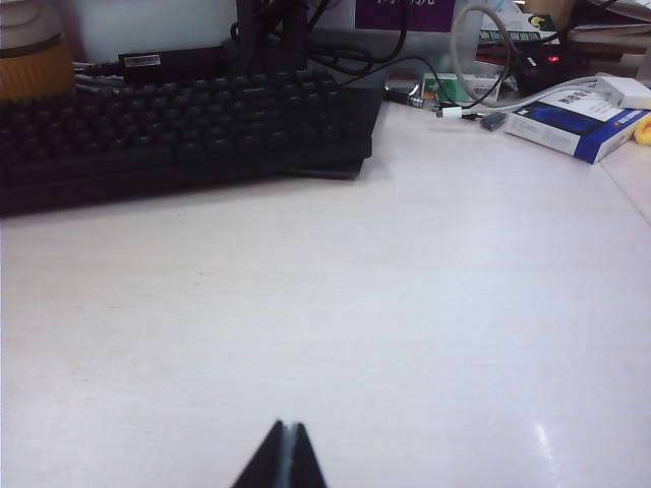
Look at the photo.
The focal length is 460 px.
> Camera-to-surface at (422, 78) range? (in cm) Answer in JSON.
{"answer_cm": 57.2}
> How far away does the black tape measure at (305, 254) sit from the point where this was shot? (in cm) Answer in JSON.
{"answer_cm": null}
> does the surface at (607, 230) sit closer to the lens than the surface at (473, 157) does
Answer in JSON.
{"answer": true}
